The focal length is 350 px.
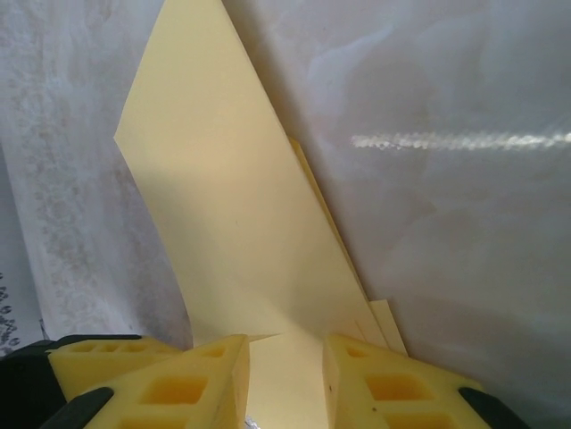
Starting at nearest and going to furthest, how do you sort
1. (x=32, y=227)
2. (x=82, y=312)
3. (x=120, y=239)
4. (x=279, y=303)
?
(x=279, y=303)
(x=120, y=239)
(x=82, y=312)
(x=32, y=227)

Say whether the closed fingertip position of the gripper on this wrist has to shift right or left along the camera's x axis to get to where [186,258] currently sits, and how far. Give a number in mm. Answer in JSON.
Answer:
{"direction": "left", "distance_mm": 41}

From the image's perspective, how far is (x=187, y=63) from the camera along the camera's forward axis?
4.37 inches

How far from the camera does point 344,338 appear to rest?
8.5 cm

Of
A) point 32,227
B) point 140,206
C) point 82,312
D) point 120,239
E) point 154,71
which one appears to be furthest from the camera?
point 32,227

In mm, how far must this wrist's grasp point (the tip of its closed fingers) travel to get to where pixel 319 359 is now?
11

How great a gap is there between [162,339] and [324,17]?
6.69 inches

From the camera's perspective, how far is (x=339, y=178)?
82mm

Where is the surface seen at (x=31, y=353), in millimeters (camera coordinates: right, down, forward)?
(-109, 58, 149)

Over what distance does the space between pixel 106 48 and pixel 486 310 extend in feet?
0.602

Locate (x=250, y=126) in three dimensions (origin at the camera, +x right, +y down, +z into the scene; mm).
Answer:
(-10, -26, 98)

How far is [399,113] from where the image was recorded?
2.71 inches

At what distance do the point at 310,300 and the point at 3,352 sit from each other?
632 mm

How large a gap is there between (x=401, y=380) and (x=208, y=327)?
0.091 metres

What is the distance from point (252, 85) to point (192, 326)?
0.107 metres

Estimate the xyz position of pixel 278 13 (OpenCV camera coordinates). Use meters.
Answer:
(-0.002, -0.050, 0.086)

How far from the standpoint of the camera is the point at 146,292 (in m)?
0.188

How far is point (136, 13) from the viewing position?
136mm

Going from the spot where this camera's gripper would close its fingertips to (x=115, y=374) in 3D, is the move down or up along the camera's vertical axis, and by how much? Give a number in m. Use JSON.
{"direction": "down", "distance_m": 0.027}

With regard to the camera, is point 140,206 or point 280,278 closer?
point 280,278

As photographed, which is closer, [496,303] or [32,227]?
[496,303]

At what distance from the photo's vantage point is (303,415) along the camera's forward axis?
110mm

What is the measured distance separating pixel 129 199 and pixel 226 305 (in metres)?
0.088

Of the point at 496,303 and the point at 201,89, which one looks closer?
the point at 496,303

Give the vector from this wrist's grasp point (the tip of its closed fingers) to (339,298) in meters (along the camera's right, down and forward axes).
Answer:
(0.013, -0.015, -0.005)

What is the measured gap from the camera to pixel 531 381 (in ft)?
0.200

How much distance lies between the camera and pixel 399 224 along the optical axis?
74 mm
